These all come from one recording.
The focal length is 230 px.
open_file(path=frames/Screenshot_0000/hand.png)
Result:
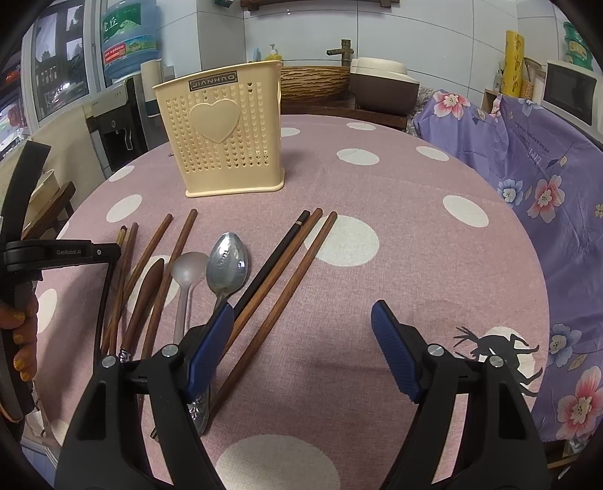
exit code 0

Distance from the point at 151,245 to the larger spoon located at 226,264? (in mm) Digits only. 105
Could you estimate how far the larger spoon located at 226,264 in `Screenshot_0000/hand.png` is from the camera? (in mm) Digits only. 175
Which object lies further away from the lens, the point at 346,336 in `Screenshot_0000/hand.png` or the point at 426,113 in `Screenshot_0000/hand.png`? point at 426,113 in `Screenshot_0000/hand.png`
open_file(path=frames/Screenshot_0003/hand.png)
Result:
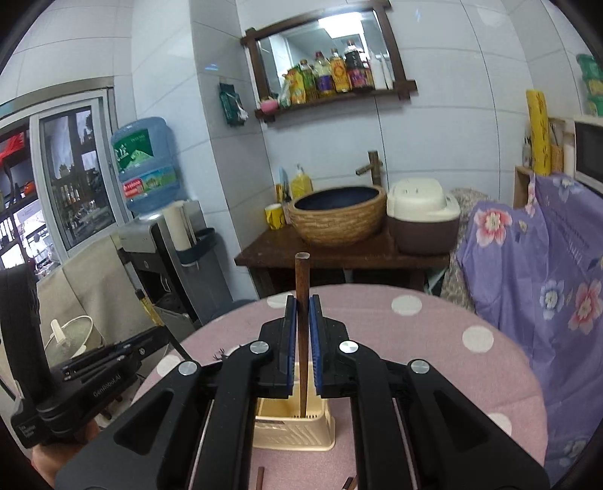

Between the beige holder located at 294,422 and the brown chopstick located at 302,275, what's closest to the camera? brown chopstick
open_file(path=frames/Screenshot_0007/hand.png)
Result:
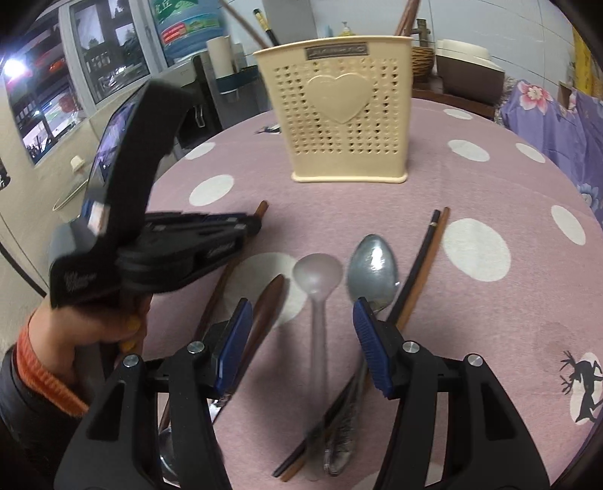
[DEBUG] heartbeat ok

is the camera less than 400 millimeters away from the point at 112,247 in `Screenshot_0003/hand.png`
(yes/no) No
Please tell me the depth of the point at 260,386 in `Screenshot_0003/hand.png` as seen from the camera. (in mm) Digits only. 64
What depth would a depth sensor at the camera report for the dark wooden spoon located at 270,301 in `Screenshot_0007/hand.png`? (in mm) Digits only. 157
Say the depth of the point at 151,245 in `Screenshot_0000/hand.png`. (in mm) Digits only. 207
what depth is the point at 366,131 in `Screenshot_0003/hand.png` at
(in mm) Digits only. 934
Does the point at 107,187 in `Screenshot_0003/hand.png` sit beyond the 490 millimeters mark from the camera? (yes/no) Yes
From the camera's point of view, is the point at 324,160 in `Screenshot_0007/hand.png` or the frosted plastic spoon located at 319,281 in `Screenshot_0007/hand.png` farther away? point at 324,160 in `Screenshot_0007/hand.png`
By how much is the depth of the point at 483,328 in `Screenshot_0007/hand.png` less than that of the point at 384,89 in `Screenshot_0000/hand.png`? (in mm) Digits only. 435
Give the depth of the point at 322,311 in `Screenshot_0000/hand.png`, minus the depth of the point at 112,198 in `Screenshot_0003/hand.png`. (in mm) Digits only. -654
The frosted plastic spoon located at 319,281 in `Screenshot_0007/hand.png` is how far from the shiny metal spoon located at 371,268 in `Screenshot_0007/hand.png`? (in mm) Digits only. 42
